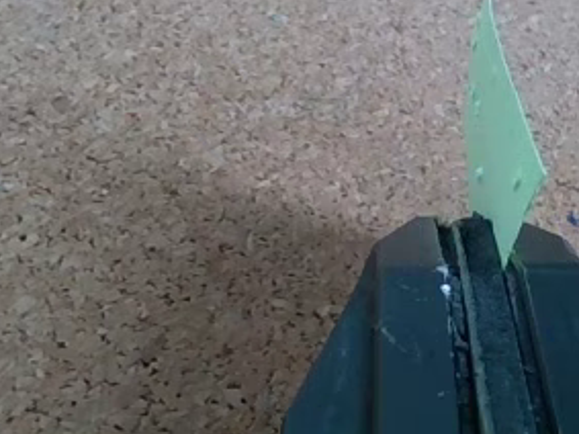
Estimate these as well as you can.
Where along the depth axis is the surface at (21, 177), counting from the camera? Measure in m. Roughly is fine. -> 0.12 meters.
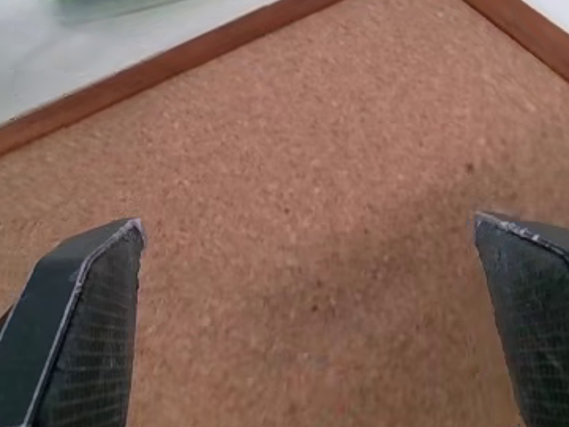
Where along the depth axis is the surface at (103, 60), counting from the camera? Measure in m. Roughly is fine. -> 0.30 meters.
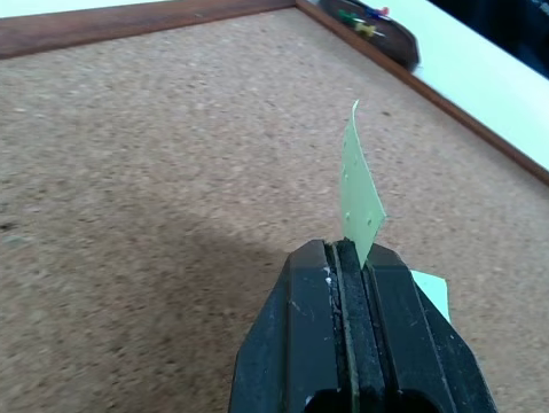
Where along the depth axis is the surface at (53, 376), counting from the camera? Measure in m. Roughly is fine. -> 0.09 meters.
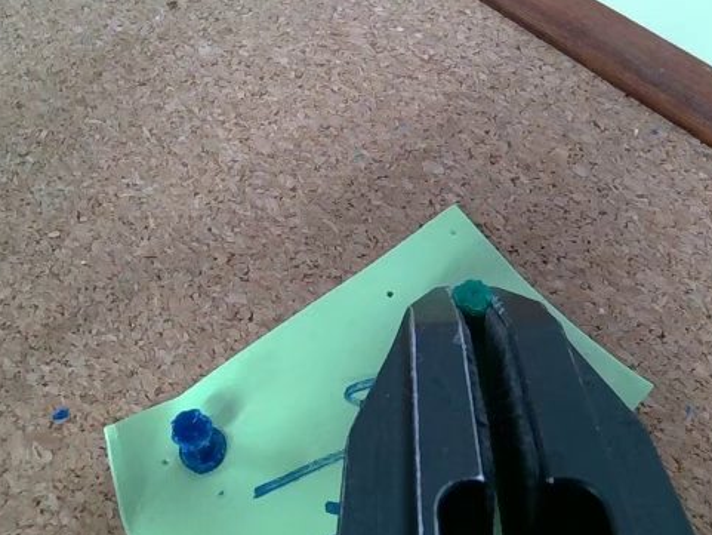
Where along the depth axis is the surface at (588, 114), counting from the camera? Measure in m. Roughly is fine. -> 0.13 meters.
